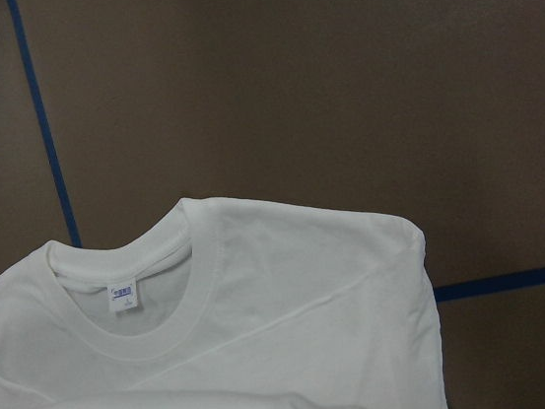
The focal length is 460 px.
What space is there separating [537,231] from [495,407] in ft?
0.379

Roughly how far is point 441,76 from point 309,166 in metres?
0.101

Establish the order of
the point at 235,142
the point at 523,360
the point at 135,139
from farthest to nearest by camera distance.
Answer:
the point at 135,139 > the point at 235,142 > the point at 523,360

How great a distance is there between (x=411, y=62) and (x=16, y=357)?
0.420 metres

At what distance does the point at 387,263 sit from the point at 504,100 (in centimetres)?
12.2

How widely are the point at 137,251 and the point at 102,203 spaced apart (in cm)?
5.3

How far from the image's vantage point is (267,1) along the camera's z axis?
319 millimetres

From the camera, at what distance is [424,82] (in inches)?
11.35

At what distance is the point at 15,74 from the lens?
40.3cm

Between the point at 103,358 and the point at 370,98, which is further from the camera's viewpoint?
the point at 103,358

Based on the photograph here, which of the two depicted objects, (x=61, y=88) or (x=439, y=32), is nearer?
(x=439, y=32)

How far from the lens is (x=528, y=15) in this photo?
0.873 ft

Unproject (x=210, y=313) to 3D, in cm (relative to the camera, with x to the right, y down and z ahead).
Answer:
(-4.7, 8.3, 34.7)

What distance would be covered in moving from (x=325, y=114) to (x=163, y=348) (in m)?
0.222

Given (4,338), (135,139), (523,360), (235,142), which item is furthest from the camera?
(4,338)

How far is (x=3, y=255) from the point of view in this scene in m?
0.425

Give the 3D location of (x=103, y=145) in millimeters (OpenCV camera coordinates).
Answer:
(-139, -49, 377)

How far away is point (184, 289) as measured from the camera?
35.5cm

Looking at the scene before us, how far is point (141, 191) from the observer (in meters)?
0.368

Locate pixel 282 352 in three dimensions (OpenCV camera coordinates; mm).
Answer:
(7, 106, 325)

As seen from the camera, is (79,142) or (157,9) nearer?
(157,9)

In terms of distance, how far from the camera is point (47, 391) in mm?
410

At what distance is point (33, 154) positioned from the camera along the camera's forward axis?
40.3 cm
